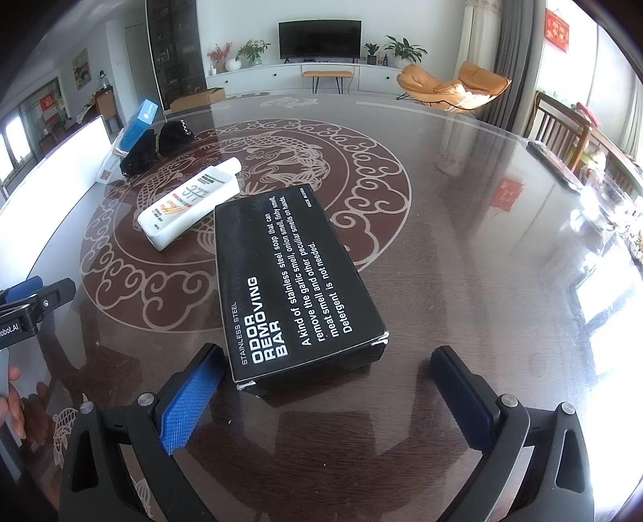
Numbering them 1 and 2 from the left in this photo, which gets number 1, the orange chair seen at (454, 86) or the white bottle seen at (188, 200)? the white bottle
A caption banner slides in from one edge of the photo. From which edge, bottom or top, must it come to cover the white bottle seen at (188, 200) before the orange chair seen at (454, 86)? bottom
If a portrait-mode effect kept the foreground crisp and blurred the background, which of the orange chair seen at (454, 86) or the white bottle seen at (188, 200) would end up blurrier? the orange chair
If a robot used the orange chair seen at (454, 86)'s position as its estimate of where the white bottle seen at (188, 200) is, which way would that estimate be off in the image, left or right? right
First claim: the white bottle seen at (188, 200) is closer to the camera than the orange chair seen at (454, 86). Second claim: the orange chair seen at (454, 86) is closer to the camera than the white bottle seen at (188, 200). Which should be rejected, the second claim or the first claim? the second claim
